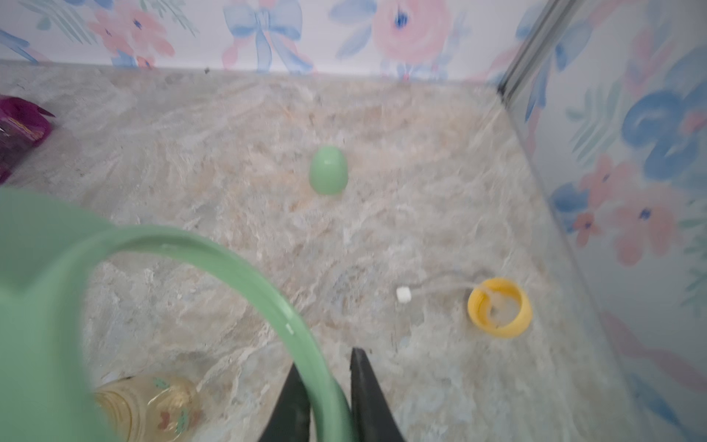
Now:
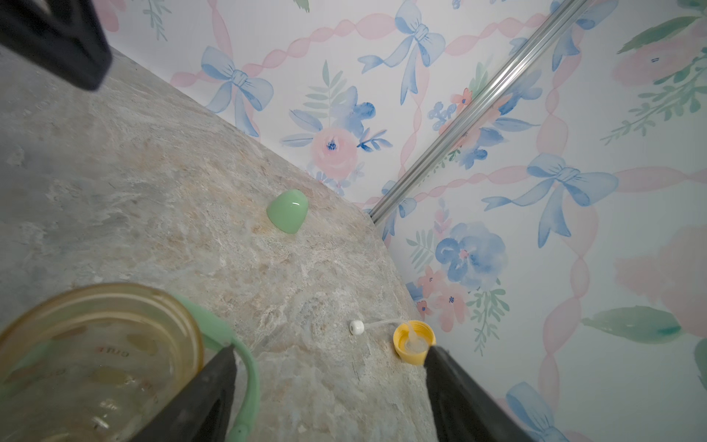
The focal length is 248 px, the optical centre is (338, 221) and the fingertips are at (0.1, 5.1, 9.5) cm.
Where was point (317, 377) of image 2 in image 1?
[341, 352]
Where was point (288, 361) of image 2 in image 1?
[311, 338]
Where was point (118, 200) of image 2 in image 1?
[187, 230]
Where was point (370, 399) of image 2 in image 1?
[408, 372]
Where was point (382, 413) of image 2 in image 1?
[421, 388]
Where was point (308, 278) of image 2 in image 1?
[349, 244]
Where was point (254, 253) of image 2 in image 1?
[290, 235]
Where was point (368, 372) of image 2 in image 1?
[414, 342]
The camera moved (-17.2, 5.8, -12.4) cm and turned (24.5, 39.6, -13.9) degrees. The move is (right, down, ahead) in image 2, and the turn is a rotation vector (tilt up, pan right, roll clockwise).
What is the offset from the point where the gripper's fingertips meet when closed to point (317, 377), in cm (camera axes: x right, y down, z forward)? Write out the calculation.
Same point in image 1: (341, 352)
Lens distortion: small
With the camera's turn undone = (341, 352) rotated by (-24.5, -39.6, 13.9) degrees = (-39, 642)
Disparity in x = -39 - 317 = -356 px
Pixels from centre = -39 - 338 = -377 px
Depth = (focal length * move right - pixels from centre * move ahead) / disparity = (248 * (-17.2) - (-377) * (-12.4)) / (-356) = (-4265.6 - 4674.8) / (-356) = -8940.4 / (-356) = 25.1 cm
Right of the camera ≈ -2.1 cm
Down from the camera ≈ 14.8 cm
From the fingertips = (right, down, depth) - fingertips = (-2.1, 14.8, 25.1) - (0.1, 5.1, 9.5) = (-2.2, 9.7, 15.6) cm
Between the fingers? no
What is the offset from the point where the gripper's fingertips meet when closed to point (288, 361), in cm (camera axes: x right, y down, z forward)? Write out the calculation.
Same point in image 1: (311, 338)
Lens distortion: small
With the camera's turn undone = (311, 338) rotated by (-24.5, -39.6, 13.9) degrees = (-129, 629)
Disparity in x = -129 - 288 = -417 px
Pixels from centre = -129 - 338 = -467 px
Depth = (focal length * move right - pixels from centre * move ahead) / disparity = (248 * (-17.2) - (-467) * (-12.4)) / (-417) = (-4265.6 - 5790.8) / (-417) = -10056.4 / (-417) = 24.1 cm
Right of the camera ≈ -4.9 cm
Down from the camera ≈ 12.7 cm
From the fingertips = (right, down, depth) - fingertips = (-4.9, 12.7, 24.1) - (0.1, 5.1, 9.5) = (-5.0, 7.6, 14.6) cm
Between the fingers? no
